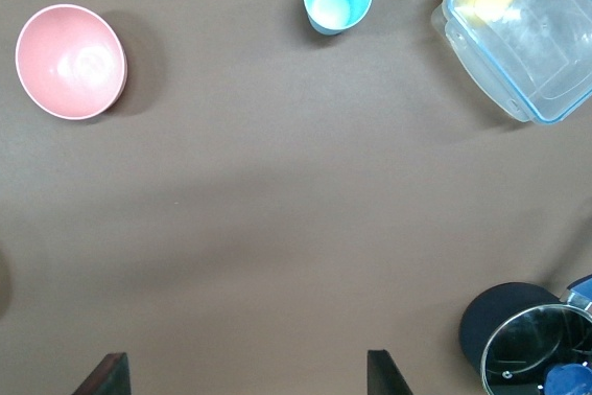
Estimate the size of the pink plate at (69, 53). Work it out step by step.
True span ~ 13.6 cm
Opposite edges: (29, 94), (111, 29)
Apparent span = sqrt((111 - 29)**2 + (94 - 29)**2) = 105 px
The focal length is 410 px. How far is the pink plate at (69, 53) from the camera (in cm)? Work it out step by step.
Depth = focal length * true span / apparent span = 410 * 13.6 / 105 = 53.1 cm
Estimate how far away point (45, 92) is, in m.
0.531
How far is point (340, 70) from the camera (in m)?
0.540
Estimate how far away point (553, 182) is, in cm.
56.2
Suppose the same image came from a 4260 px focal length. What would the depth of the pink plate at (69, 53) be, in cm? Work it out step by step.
Depth = focal length * true span / apparent span = 4260 * 13.6 / 105 = 551.8 cm
